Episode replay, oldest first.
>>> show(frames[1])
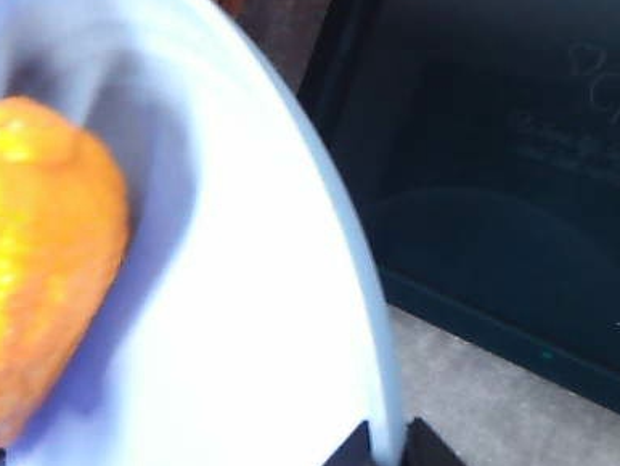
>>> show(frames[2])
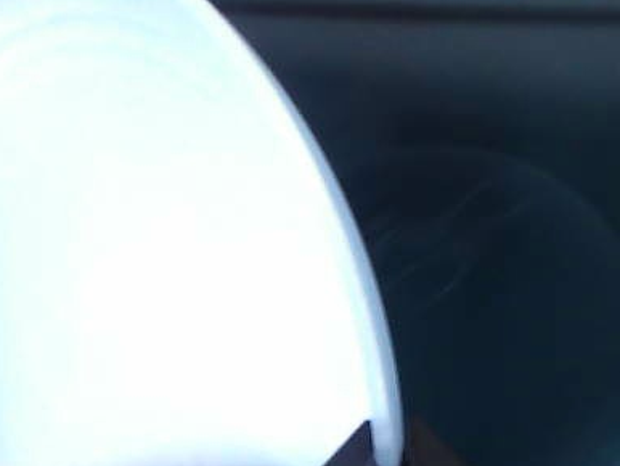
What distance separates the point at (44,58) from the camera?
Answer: ~17.4 centimetres.
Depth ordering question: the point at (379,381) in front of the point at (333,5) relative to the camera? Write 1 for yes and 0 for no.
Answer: 1
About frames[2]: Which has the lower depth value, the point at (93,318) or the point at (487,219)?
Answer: The point at (93,318).
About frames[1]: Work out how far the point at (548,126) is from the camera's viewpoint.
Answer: ~23.3 centimetres.
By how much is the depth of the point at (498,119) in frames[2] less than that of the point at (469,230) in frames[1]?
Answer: 3.2 centimetres.
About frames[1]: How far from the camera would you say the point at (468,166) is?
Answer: ~24.7 centimetres.
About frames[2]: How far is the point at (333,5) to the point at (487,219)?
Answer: ~9.3 centimetres.
